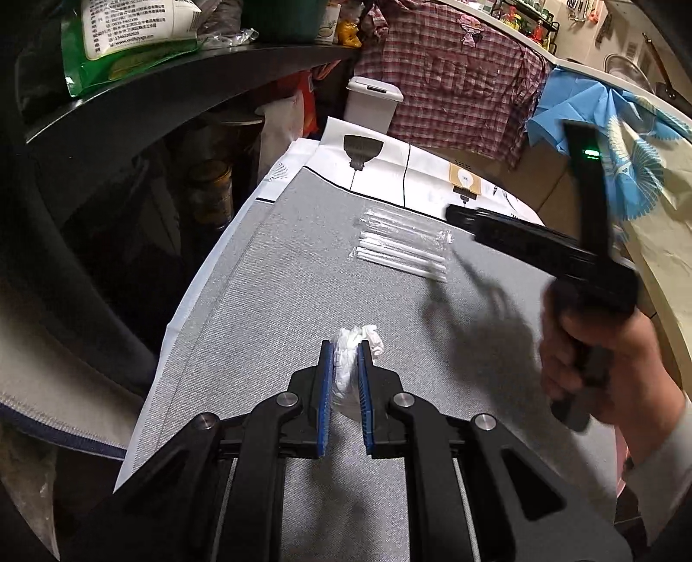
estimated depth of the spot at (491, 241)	15.0 centimetres.
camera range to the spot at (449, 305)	22.8 centimetres.
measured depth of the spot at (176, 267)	34.6 centimetres.
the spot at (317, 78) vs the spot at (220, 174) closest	The spot at (220, 174).
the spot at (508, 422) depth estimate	16.6 centimetres.
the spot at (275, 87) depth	42.5 centimetres.
